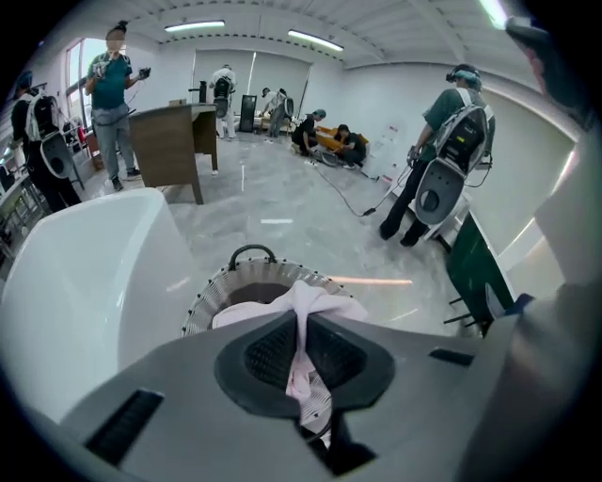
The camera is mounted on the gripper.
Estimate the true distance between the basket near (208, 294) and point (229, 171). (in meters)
Approximately 1.665 m.
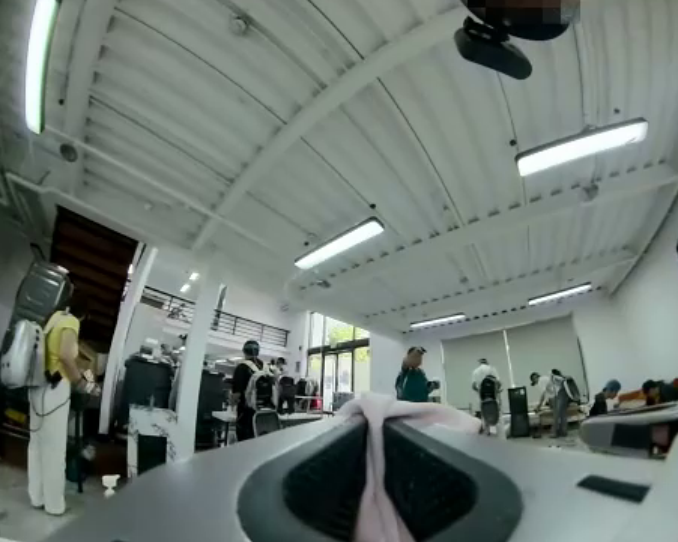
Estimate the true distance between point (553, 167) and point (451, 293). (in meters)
Approximately 2.894 m.
